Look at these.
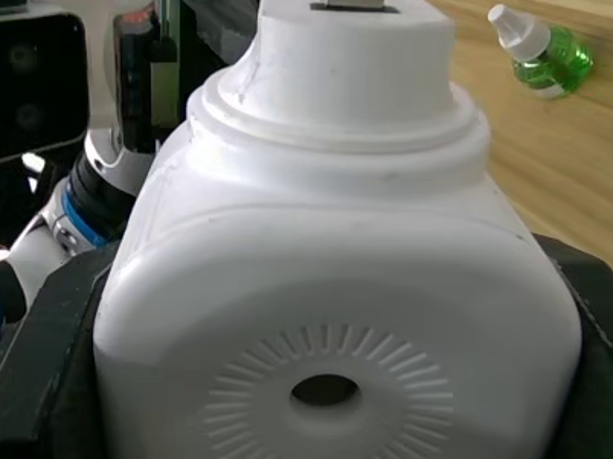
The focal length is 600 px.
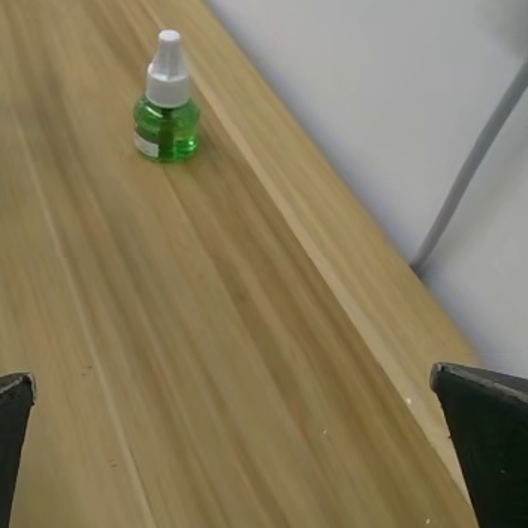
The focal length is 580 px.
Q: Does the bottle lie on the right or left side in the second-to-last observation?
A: Right
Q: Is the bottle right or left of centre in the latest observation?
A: Left
